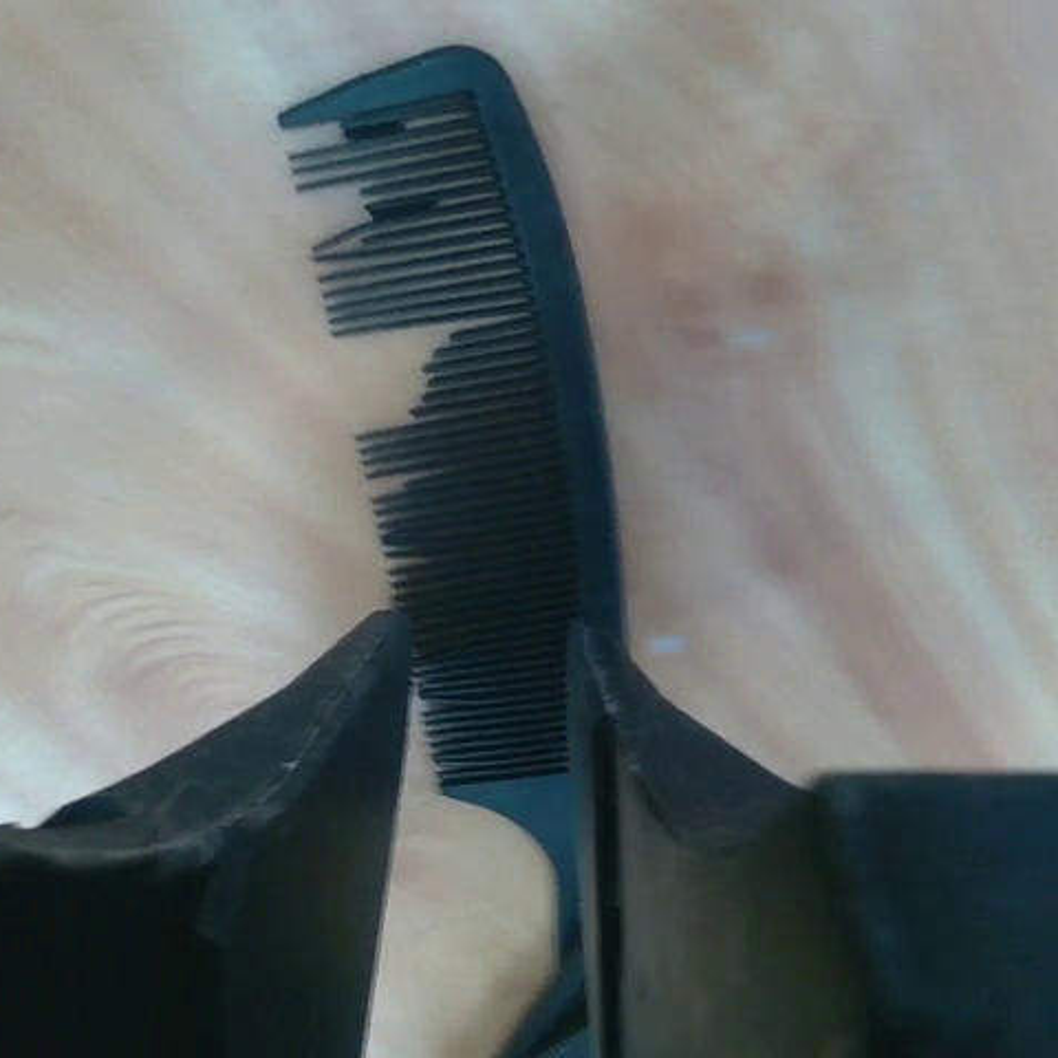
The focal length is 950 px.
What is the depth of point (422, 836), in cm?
16.9
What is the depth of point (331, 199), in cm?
12.6
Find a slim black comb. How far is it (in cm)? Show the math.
Pixel: (494, 519)
Opposite edges: (391, 578), (614, 525)
Size in pixels = √((614 − 391)² + (578 − 525)²) = 229 px
Physical size ≈ 3.6 cm
Distance from the camera = focal length × physical size ÷ size in pixels = 950 × 3.6 ÷ 229 = 14.9 cm
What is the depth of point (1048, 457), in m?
0.145
